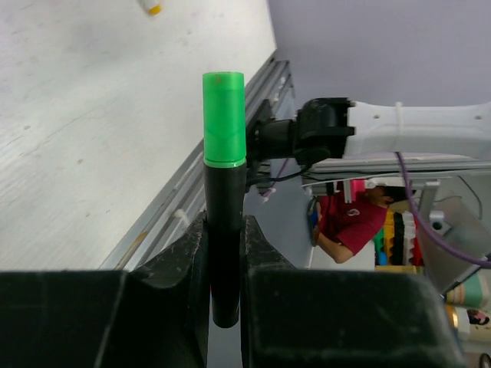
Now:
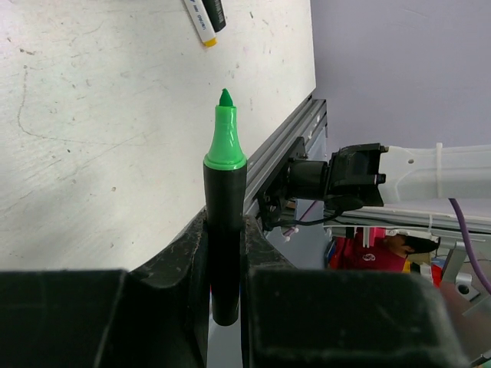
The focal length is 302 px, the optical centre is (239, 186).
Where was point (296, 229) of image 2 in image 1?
[273, 189]
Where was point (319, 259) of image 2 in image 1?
[302, 217]
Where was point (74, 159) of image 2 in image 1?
[35, 135]
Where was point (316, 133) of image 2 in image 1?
[282, 94]
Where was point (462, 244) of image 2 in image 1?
[432, 183]
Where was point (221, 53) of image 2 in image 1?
[168, 20]
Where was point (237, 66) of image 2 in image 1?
[188, 32]
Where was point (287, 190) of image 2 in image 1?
[258, 152]
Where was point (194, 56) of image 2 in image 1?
[141, 25]
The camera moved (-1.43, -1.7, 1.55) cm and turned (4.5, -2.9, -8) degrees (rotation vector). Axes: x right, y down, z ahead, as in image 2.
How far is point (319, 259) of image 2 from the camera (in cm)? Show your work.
Same point in image 1: (302, 217)
Lens distortion: small
With the camera's turn undone = (302, 217) rotated by (-4.5, 2.9, 8) degrees = (312, 251)
Shift in y = 251 - 259 = -8 px, too small to triangulate
Depth ≈ 78.9 cm
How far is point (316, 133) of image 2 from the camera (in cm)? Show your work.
Same point in image 1: (282, 94)
Lens distortion: small
With the camera's turn undone = (282, 94) rotated by (-4.5, 2.9, 8) degrees = (307, 126)
Shift in x = 307 - 316 = -9 px, too small to triangulate
Depth ≈ 65.9 cm
